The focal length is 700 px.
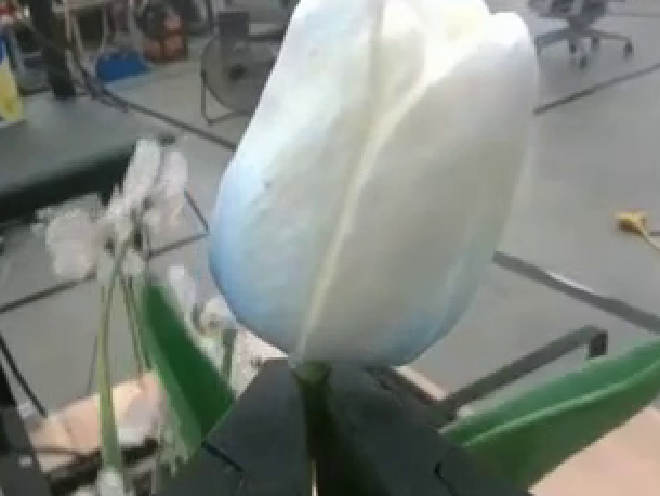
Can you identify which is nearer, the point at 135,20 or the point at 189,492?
the point at 189,492

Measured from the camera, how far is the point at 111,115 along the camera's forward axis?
46.13 inches

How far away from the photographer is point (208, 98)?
4896 millimetres

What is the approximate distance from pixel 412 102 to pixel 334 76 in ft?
0.034

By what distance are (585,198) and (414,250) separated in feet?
9.922

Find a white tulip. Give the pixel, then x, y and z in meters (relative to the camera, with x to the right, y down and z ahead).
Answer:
(377, 152), at (0.006, -0.012, 0.089)

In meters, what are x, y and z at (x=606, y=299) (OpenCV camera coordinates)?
(0.851, 0.164, 2.313)

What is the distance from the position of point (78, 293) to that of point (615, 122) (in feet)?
8.769

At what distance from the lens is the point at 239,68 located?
470.5cm

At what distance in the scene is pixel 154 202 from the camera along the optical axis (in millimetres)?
221

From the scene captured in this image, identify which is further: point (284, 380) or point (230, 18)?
point (230, 18)

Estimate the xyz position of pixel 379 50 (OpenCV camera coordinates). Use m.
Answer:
(0.006, -0.024, 0.089)

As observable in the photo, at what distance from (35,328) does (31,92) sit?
1408mm

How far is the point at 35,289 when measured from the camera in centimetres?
282.8

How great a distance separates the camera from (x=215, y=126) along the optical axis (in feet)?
14.334

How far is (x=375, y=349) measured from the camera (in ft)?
0.320

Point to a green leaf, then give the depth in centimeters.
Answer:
[561, 410], 11.8 centimeters

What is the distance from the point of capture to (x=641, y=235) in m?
2.646

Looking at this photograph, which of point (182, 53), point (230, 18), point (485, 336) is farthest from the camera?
point (182, 53)
